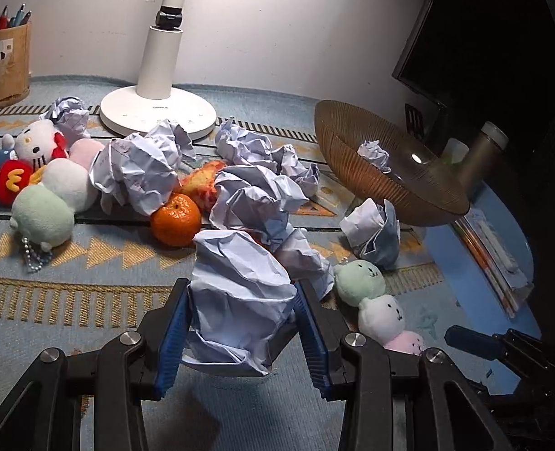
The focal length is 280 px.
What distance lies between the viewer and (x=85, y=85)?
0.32 m

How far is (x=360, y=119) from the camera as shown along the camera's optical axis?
1.490ft

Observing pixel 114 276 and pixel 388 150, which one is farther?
pixel 388 150

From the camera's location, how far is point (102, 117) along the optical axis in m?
0.26

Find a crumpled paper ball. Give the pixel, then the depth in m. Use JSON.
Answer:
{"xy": [240, 297], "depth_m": 0.097}

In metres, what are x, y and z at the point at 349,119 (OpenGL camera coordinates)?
(0.128, 0.180, -0.446)

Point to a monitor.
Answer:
(485, 25)

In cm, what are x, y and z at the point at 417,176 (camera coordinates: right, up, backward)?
(25.1, 8.3, -44.6)

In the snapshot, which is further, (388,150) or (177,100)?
(388,150)

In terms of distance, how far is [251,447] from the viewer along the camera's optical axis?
0.12 meters

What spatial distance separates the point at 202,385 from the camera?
0.14 meters

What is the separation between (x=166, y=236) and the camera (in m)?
0.18

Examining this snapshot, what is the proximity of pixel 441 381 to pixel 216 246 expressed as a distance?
9.2 cm

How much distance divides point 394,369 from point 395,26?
584 millimetres

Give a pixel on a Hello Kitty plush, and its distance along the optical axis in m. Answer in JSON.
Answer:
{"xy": [31, 147], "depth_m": 0.159}

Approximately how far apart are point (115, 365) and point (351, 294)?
180 mm

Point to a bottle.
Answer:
[480, 152]

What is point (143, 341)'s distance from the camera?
0.07 meters

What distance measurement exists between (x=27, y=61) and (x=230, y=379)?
0.46m

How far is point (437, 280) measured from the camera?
30.4 centimetres

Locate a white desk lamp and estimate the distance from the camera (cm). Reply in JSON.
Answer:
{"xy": [158, 111], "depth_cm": 30.2}

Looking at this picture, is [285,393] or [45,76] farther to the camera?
[45,76]
